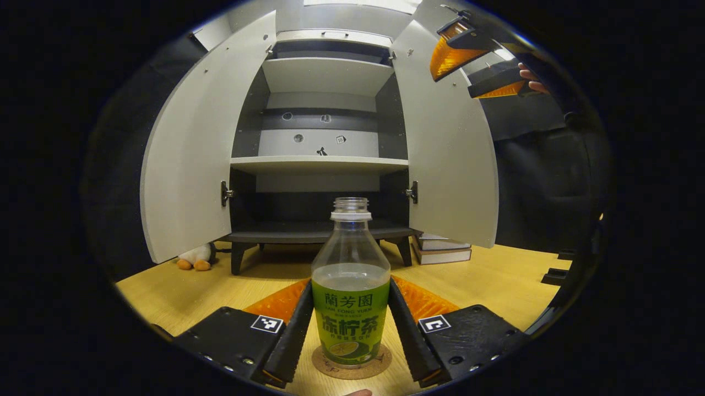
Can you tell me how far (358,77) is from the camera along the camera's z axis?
546 mm

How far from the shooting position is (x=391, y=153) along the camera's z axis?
0.59 m

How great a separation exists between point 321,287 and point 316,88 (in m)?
0.82

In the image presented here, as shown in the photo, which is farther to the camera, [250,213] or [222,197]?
[250,213]

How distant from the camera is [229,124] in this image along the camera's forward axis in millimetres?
294

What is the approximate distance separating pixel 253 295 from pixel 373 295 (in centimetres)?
32.0

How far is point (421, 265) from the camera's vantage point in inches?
18.25

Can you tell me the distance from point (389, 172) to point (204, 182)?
1.737ft

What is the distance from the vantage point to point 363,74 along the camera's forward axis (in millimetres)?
523

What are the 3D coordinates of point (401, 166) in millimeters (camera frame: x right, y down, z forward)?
(142, -110, 473)

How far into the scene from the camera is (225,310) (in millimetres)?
65

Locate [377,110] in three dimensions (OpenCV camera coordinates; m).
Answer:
(0.113, -0.450, 0.678)

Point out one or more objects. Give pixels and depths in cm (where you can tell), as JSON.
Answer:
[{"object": "bottle", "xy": [351, 286], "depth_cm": 10.5}, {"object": "small plush toy", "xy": [193, 259]}, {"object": "cabinet", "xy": [319, 165]}, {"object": "wooden table", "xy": [495, 280]}, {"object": "round coaster", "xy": [352, 367]}]

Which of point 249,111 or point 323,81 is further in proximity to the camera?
point 323,81

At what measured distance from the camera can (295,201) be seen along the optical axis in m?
0.65

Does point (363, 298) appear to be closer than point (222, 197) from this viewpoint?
Yes

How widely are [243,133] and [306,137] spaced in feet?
0.90

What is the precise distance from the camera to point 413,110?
40.3cm
